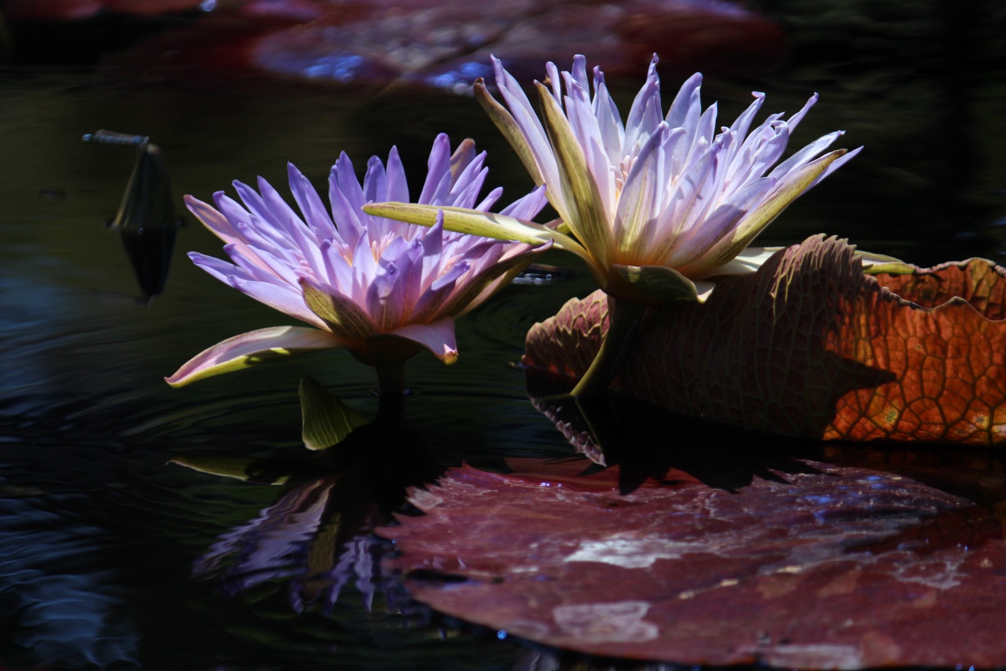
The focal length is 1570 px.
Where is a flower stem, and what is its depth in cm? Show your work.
Location: (611, 347)
Endpoints: (587, 397), (633, 302)
Size in pixels = √((633 - 587)² + (397 - 302)²) = 106 px
True size ≈ 3.7 cm
Depth = focal length · true size / size in pixels = 1570 · 3.7 / 106 = 54.8 cm
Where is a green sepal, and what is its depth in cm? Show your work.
Location: (476, 223)
Endpoints: (365, 205), (582, 248)
Size in pixels = √((582 - 365)² + (248 - 205)²) = 221 px
True size ≈ 7.4 cm
Depth = focal length · true size / size in pixels = 1570 · 7.4 / 221 = 52.6 cm
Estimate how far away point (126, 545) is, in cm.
47.1
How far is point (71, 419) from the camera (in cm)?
55.9
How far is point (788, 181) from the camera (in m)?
0.518
